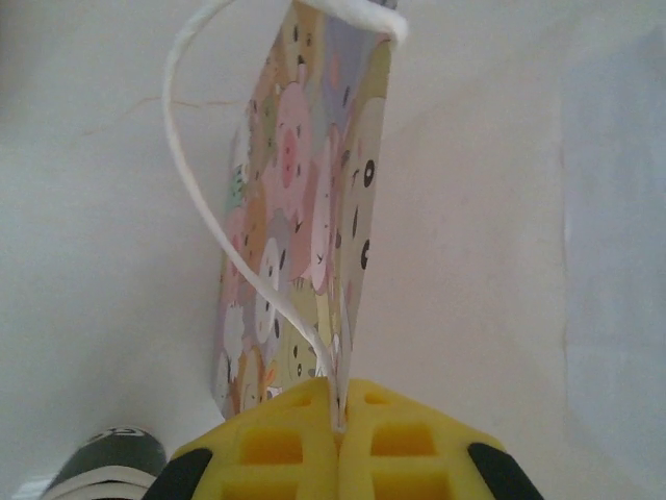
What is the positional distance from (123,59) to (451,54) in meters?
0.314

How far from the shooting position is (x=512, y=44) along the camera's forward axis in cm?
46.3

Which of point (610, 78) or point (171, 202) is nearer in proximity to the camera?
point (171, 202)

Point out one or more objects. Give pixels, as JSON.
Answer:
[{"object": "bag", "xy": [303, 208]}]

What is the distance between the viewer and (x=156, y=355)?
0.308m

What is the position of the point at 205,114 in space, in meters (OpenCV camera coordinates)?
(-0.103, -0.109, 0.329)

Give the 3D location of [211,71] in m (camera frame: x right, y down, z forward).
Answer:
(-0.100, -0.145, 0.333)

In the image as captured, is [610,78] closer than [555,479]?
No

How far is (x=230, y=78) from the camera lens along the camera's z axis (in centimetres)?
33.8

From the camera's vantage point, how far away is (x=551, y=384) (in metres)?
0.464

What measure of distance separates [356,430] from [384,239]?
325 millimetres

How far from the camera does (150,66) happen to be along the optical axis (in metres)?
0.315

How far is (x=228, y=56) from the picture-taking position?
0.338 m

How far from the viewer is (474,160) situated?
434 millimetres

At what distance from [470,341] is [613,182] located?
0.964ft

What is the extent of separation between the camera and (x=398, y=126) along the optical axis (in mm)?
399

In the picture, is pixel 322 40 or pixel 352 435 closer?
pixel 352 435

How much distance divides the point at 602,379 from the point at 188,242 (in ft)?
1.606
